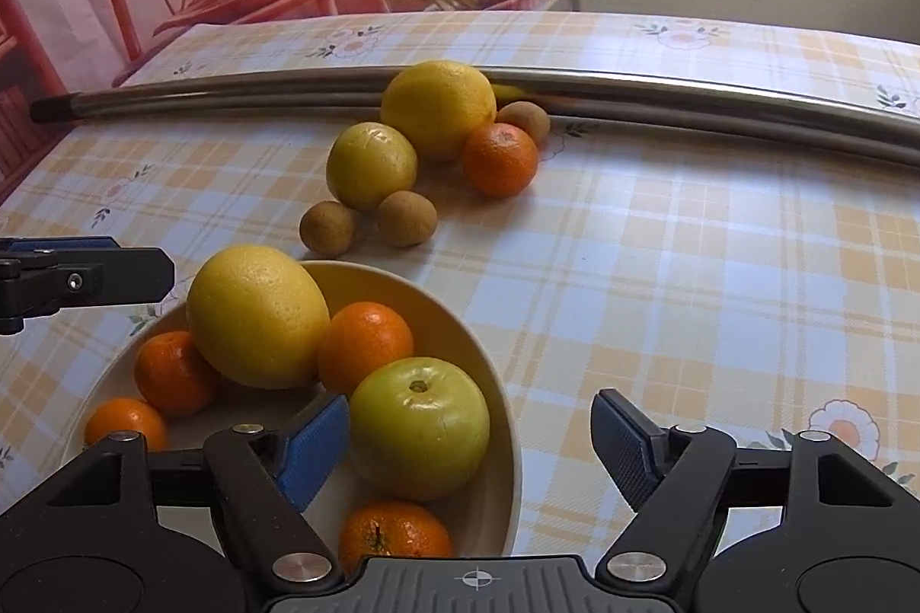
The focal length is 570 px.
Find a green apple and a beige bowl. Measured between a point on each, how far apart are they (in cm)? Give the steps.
Green apple: at (418, 417), depth: about 16.3 cm
Beige bowl: at (481, 513), depth: about 16.3 cm
Offset across the image: about 3.6 cm
Depth offset = 16.3 - 16.3 = 0.0 cm
Total distance = sqrt(offset across the image^2 + depth offset^2) = sqrt(3.6^2 + 0.0^2) = 3.6 cm
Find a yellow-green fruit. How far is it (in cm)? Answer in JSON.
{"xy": [257, 311], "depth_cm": 20.0}
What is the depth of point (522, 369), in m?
0.22
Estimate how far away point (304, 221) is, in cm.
27.2
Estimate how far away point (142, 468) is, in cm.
7.3
